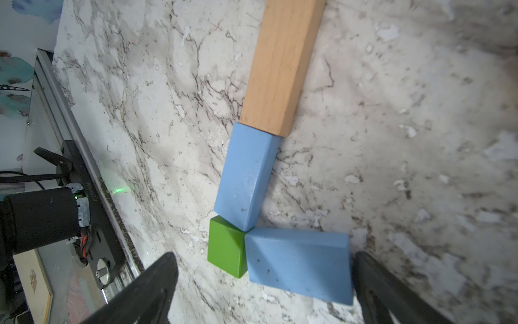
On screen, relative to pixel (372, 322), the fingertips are higher.
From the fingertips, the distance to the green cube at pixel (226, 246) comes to 37mm.
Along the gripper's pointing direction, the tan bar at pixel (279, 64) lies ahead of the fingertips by 48mm.
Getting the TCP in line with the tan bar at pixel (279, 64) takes 10mm to the right and 87mm up.
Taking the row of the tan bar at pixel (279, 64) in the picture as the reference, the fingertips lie below it.
